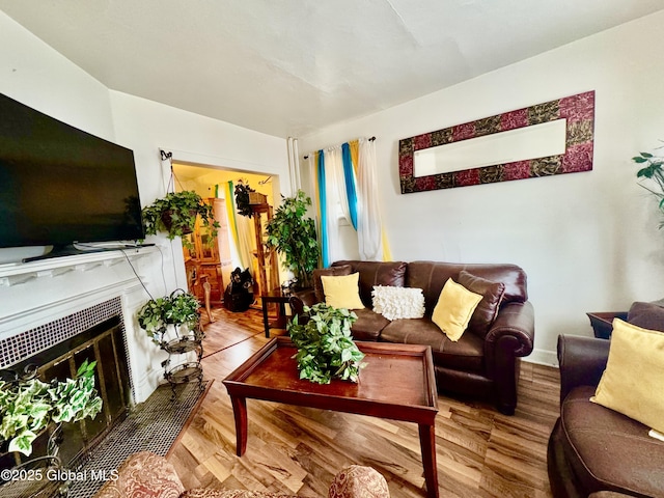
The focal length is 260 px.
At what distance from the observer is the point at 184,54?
1758 mm

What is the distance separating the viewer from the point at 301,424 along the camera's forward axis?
1.75m

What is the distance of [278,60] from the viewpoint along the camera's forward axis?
1.89 meters

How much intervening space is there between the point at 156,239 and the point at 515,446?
9.88 feet

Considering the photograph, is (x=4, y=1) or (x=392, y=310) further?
(x=392, y=310)

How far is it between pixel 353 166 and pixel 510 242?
184 centimetres

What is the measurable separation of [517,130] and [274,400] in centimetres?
278

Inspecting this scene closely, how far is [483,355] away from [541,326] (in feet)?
3.23

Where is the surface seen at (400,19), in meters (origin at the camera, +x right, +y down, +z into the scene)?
(0.43, -1.42, 1.59)

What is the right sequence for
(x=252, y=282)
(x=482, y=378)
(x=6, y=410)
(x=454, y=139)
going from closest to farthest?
(x=6, y=410) → (x=482, y=378) → (x=454, y=139) → (x=252, y=282)

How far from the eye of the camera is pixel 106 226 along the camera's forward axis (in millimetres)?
1677

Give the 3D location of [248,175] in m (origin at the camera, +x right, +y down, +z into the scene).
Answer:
(-1.40, -1.22, 4.30)

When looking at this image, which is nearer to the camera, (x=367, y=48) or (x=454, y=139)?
(x=367, y=48)

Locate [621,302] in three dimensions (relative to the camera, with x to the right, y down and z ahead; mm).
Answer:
(2219, 409, 1964)

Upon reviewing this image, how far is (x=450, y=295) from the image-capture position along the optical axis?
2074 mm

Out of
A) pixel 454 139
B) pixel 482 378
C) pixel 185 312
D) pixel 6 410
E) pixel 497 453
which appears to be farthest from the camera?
pixel 454 139

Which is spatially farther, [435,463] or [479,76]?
[479,76]

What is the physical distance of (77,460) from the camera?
1502mm

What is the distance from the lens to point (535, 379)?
2.06 metres

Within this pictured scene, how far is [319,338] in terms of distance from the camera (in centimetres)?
152

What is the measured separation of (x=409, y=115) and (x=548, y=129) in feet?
4.03

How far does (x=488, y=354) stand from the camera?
5.57 ft

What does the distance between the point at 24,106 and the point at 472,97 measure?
3.10 metres
